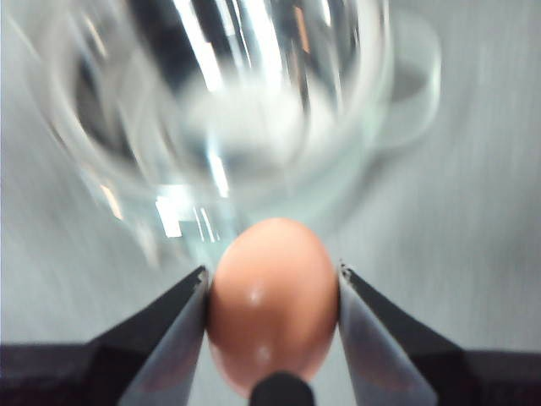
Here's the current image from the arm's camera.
[request] depth check: pixel [418, 342] beyond pixel [161, 123]?
[reply] No.
[request] depth check: pixel [262, 13] beyond pixel [506, 18]?
[reply] No.
[request] Camera distance of pixel [99, 252]?
[reply] 354 millimetres.
[request] Pixel [32, 222] and pixel [478, 33]: distance?
[reply] 482 millimetres.
[request] Depth to pixel [32, 222], please.
[reply] 370 millimetres.
[request] Give me the direct distance from pixel [262, 13] to pixel [418, 342].
[reply] 293 millimetres.
[request] What's the range from the camera to pixel [478, 33]?
[reply] 389 millimetres.
[request] Distance, pixel [161, 123] to pixel [506, 18]?
[reply] 362 millimetres.
